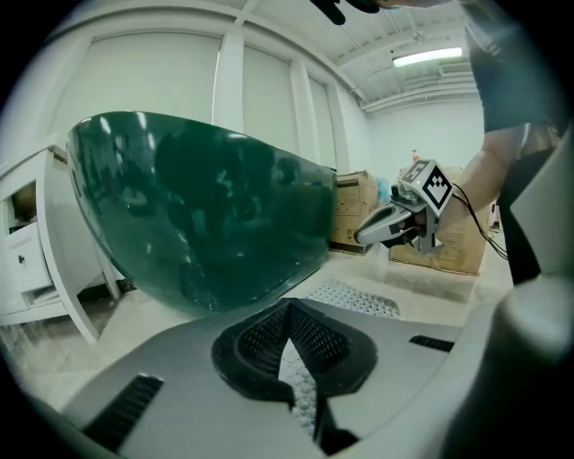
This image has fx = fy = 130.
more distant of the surface at 190,200 / the surface at 388,256:
surface at 388,256
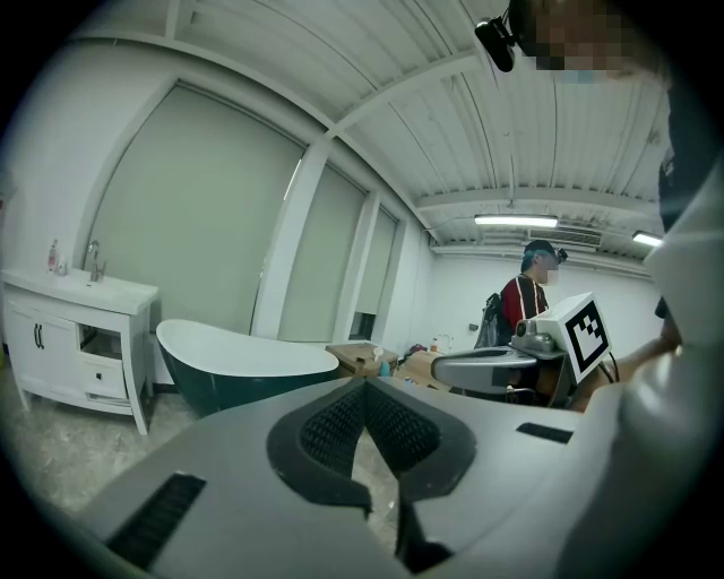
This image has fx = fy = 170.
more distant of the surface at 339,163 / the surface at 316,171:
surface at 339,163
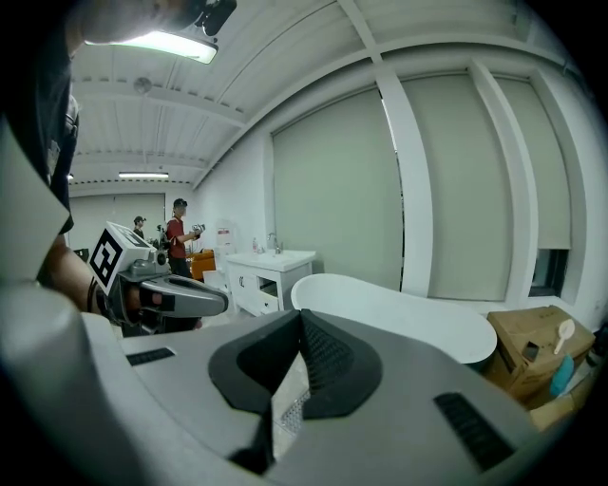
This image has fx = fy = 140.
more distant of the surface at 424,277 / the surface at 205,211:
surface at 205,211
